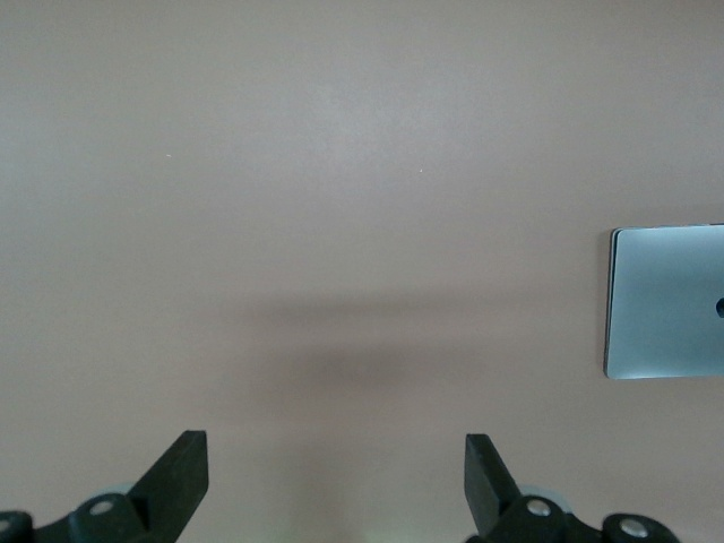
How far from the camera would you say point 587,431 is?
about 62.8 centimeters
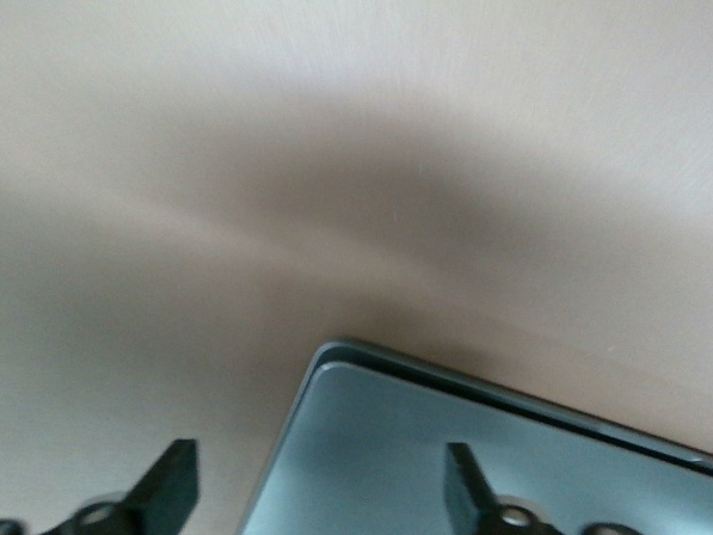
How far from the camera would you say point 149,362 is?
about 17.8 centimeters
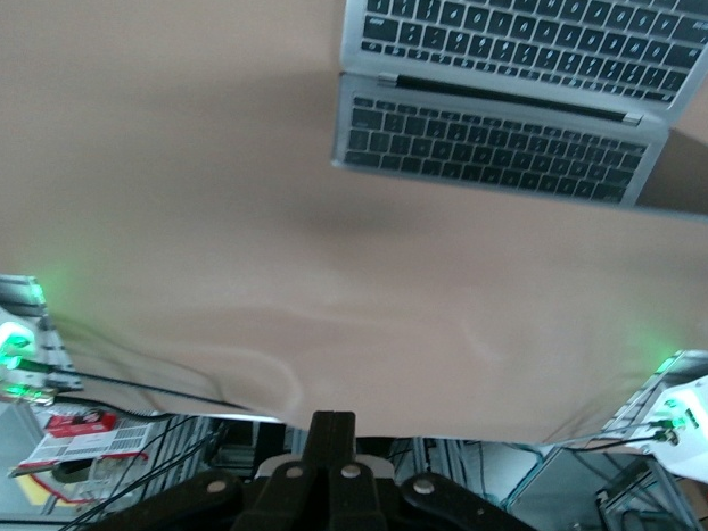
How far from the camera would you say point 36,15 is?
about 33.8 centimeters
